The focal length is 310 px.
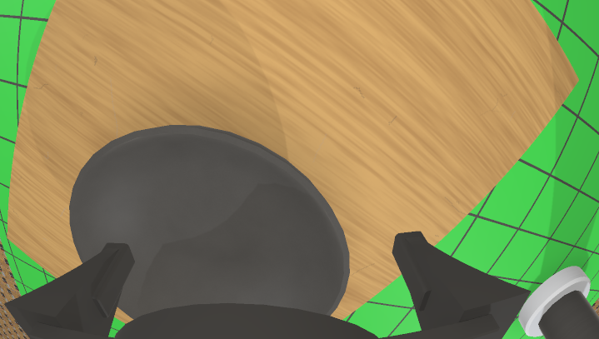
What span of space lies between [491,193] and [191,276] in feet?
0.717

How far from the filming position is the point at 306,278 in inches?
7.40

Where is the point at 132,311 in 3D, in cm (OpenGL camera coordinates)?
(-11.3, -9.8, -17.7)

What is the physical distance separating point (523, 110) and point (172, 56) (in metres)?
0.211

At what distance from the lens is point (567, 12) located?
132 millimetres

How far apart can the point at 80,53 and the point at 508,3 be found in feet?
0.828

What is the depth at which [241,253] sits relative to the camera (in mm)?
202

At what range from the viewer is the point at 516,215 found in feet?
0.641

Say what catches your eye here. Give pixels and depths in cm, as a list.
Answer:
- bowl (209, 222): 19.2 cm

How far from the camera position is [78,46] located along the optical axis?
0.476ft

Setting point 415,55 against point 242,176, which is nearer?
point 415,55

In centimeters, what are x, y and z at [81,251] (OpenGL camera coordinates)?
(-13.1, -5.0, -15.3)

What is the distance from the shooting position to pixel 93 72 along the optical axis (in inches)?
6.01

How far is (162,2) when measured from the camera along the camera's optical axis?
13.8 centimetres

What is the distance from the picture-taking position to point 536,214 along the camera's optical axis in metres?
0.196

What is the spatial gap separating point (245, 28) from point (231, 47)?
0.041 feet
